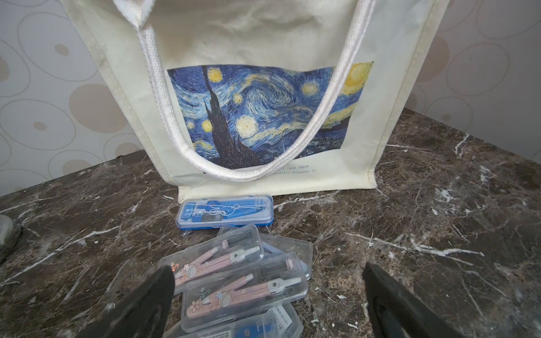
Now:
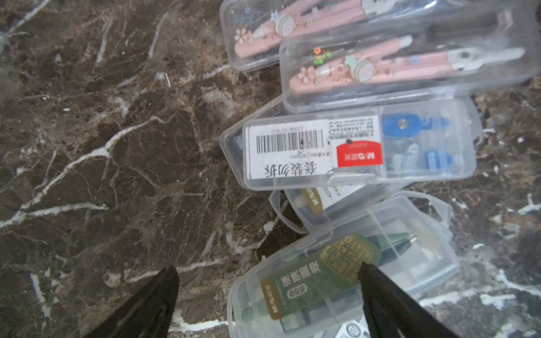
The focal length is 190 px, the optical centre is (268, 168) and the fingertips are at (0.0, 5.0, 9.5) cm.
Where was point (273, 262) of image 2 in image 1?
out of view
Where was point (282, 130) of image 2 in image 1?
out of view
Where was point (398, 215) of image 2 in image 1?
out of view
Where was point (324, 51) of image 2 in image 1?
[206, 289]
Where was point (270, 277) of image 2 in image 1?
out of view
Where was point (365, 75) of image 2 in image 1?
[226, 303]
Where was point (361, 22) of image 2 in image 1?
[229, 266]
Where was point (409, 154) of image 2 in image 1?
out of view
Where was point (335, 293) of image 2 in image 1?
out of view
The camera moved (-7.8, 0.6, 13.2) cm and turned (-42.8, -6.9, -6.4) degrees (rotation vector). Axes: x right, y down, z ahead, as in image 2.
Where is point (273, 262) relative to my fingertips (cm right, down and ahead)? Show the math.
Match in image 1: out of view, so can't triangulate
Estimated depth ≈ 12.2 cm
Right of the camera ≈ 0.3 cm
Down from the camera ≈ 5.7 cm
From the fingertips = (right, down, depth) - fingertips = (0.3, 5.7, 12.2) - (0.0, 5.0, 9.5) = (0.3, 0.7, 2.7) cm
Is that point where the fingertips would close? no
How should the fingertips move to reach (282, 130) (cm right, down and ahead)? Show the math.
Match in image 1: out of view, so can't triangulate
Estimated depth ≈ 11.1 cm
Right of the camera = (x - centre x) * depth / focal length = (282 - 268) * 11.1 / 190 = 0.8 cm
Down from the camera = (y - centre y) * depth / focal length = (130 - 168) * 11.1 / 190 = -2.2 cm
From the fingertips = (right, down, depth) - fingertips = (0.8, -2.2, 11.1) - (0.0, 5.0, 9.5) = (0.8, -7.2, 1.6) cm
Is that point where the fingertips would close? no
